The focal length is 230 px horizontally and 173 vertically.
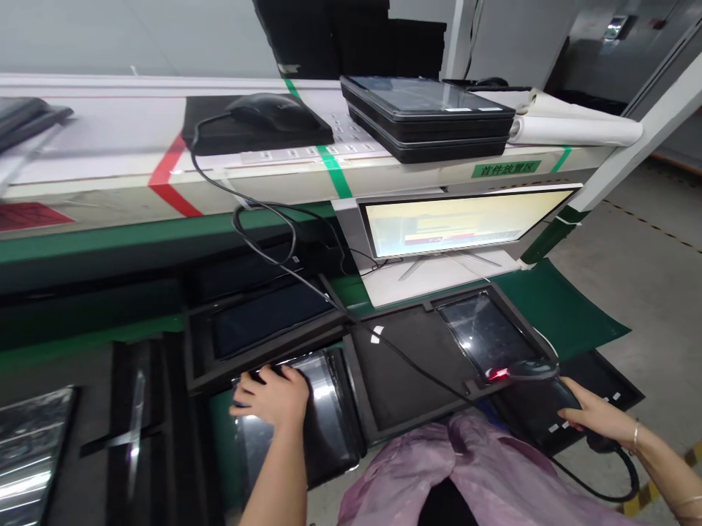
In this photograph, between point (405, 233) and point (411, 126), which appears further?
point (405, 233)

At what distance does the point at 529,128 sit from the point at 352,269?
22.77 inches

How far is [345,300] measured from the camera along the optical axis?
2.165 ft

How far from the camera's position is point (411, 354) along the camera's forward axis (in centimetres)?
52.1

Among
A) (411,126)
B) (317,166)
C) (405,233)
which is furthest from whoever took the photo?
(405,233)

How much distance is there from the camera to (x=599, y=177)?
0.313m

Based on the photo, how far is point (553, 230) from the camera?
1.510 ft

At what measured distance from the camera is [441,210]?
1.350 ft

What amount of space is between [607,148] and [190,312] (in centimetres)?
96.0

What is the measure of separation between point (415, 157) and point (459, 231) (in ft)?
0.996

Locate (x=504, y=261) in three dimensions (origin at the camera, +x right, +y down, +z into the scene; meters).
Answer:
(0.475, -0.006, 0.627)

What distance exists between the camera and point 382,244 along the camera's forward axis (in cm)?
54.2

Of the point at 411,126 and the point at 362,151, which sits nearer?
the point at 411,126

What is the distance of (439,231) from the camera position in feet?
1.640

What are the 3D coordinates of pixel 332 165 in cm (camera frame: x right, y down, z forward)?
(-1.7, -14.6, 28.6)

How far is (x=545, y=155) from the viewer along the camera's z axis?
11.16 inches

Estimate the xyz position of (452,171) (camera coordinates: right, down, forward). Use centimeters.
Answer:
(13.4, -16.7, 29.1)

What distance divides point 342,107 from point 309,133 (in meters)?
0.229

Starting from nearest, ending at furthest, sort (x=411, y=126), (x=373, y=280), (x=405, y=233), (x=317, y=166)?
(x=411, y=126) → (x=317, y=166) → (x=405, y=233) → (x=373, y=280)

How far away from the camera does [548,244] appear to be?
1.638 feet

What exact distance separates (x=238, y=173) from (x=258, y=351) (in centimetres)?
43.9

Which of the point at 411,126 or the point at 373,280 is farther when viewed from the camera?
the point at 373,280

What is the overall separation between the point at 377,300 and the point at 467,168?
0.463 meters
